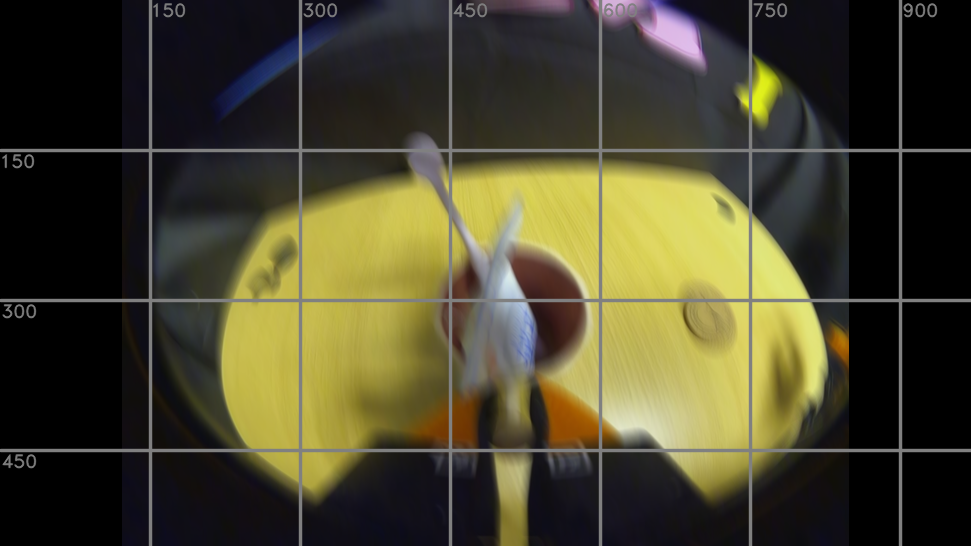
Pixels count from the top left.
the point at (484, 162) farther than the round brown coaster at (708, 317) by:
0.162 m.
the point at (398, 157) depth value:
0.314 m.
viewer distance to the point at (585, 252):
0.261 m.
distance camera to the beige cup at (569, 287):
0.136 m.
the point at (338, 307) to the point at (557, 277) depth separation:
0.083 m.
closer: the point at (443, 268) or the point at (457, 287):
The point at (457, 287).
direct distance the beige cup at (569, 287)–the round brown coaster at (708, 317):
0.225 m.
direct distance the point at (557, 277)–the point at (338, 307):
0.227 m.
